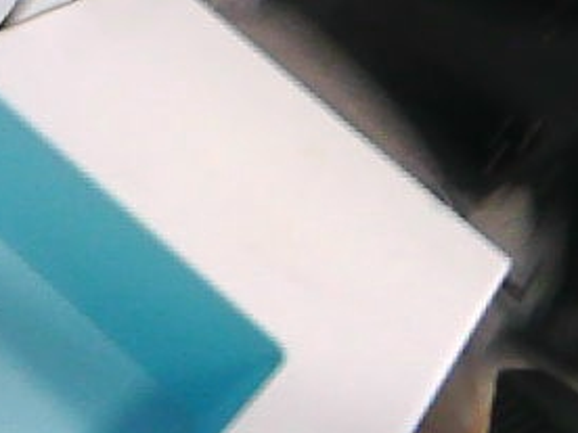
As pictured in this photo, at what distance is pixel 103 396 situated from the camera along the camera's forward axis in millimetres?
678

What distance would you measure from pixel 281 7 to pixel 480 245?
83.1 cm

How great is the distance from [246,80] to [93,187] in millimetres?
381

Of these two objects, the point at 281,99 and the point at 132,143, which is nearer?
the point at 132,143

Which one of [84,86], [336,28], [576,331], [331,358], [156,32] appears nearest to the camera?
[576,331]

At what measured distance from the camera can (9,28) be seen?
87.8cm

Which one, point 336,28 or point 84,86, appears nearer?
point 336,28

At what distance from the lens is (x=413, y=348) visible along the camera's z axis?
0.89 m

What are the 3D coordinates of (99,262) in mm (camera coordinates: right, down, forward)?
(-128, 31, 687)

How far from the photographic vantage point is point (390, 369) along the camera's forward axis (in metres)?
0.85

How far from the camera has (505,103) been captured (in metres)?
0.23

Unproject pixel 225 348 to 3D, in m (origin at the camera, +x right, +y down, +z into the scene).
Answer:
(-0.042, 0.086, 0.669)

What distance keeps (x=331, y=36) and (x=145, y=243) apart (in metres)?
0.45

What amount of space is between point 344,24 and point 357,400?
605 mm

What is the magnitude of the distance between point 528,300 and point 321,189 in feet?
2.44

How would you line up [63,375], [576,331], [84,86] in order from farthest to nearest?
1. [84,86]
2. [63,375]
3. [576,331]

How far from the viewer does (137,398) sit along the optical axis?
27.24 inches

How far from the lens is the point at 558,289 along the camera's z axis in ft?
0.71

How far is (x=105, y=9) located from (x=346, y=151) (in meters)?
0.27

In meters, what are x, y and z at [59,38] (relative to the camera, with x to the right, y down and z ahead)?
(-0.205, -0.159, 0.903)

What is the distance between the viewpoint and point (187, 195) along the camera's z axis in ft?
2.82

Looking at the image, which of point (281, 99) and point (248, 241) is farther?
point (281, 99)

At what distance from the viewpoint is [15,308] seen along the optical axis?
686 millimetres
